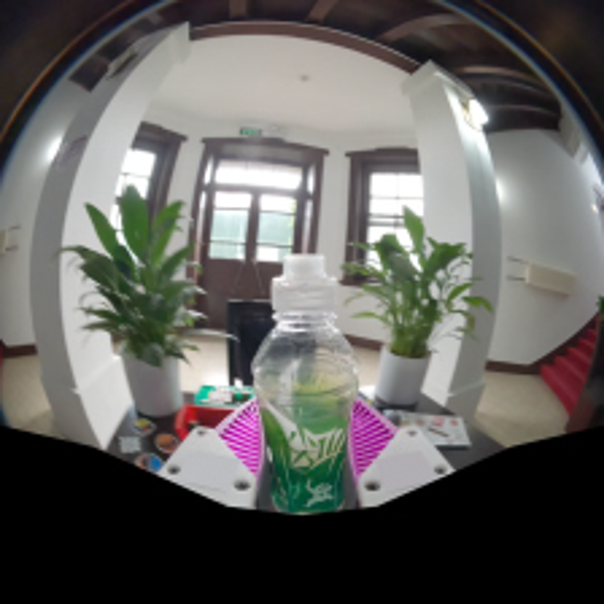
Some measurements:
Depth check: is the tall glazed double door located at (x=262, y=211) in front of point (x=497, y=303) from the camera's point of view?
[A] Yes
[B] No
B

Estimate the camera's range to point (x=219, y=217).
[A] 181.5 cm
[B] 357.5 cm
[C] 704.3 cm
B

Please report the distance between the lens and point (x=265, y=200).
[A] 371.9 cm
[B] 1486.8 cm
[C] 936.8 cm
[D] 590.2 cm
A

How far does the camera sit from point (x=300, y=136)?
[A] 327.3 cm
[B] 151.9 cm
A

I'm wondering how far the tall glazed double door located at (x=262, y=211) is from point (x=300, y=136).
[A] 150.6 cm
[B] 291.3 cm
A

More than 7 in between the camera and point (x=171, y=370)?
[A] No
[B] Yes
B

